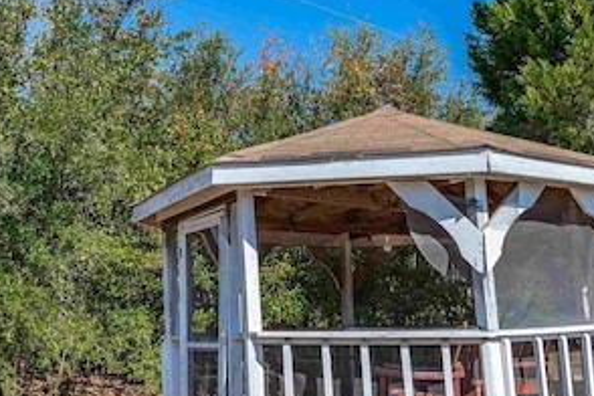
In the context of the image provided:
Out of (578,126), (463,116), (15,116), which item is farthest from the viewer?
(463,116)

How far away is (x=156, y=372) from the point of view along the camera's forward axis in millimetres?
10044

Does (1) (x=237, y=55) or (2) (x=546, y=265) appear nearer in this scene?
(2) (x=546, y=265)

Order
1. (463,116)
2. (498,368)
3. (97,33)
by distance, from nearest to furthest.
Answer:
1. (498,368)
2. (97,33)
3. (463,116)

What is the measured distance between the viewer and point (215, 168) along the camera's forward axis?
15.4 ft

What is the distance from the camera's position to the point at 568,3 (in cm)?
787

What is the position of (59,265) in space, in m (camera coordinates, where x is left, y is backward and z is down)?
(3.00, -9.29, 0.88)

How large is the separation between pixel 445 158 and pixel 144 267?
6.54m

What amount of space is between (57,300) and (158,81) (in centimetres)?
476

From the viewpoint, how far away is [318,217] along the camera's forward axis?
291 inches

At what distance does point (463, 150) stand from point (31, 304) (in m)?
6.55

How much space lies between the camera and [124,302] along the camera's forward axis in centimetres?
1066

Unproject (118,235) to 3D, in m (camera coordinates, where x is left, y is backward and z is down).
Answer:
(2.51, -10.30, 0.55)

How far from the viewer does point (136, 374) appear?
1003 centimetres

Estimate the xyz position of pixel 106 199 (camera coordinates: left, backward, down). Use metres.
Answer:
(2.53, -9.79, 0.04)

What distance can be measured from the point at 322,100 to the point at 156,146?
163 inches

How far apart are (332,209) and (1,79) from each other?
213 inches

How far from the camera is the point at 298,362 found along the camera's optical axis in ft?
15.7

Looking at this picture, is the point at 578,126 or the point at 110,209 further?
the point at 110,209

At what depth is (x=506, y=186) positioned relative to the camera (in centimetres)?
501

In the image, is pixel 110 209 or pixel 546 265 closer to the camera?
pixel 546 265

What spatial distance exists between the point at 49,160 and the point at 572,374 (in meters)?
7.33

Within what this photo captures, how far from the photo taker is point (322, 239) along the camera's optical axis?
7.71 metres
